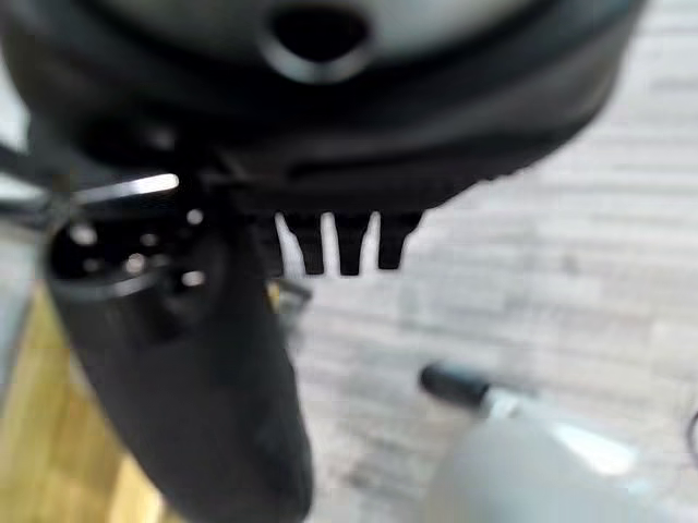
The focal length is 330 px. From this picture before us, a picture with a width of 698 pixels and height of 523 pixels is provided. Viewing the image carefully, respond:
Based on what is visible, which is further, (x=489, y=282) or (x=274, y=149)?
(x=489, y=282)

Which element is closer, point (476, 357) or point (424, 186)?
point (424, 186)

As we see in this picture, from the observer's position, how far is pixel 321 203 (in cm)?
6.5

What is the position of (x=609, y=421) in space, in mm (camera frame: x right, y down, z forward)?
(395, 224, 493)

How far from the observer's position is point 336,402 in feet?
2.123

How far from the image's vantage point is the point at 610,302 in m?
0.525

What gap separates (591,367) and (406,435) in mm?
321

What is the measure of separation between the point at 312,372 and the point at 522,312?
41.5cm

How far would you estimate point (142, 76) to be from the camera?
0.146 ft

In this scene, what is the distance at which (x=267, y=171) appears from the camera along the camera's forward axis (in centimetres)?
5.5

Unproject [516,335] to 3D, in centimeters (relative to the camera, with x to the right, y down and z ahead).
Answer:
(28.9, 10.6, 56.1)

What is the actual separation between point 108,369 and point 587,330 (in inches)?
25.23

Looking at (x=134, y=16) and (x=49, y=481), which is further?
(x=49, y=481)

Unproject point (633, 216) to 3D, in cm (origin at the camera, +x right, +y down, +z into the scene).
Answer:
(47.2, -9.3, 54.0)

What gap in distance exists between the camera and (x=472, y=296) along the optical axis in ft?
1.963

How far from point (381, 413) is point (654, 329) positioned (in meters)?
0.457

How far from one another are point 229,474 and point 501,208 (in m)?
0.649

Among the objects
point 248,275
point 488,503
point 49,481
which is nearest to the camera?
point 248,275

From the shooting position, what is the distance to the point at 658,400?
0.477 m

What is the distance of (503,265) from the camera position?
592 millimetres

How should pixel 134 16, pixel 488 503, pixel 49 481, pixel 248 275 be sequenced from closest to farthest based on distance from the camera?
pixel 134 16 → pixel 248 275 → pixel 488 503 → pixel 49 481

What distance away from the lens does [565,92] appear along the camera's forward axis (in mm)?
51
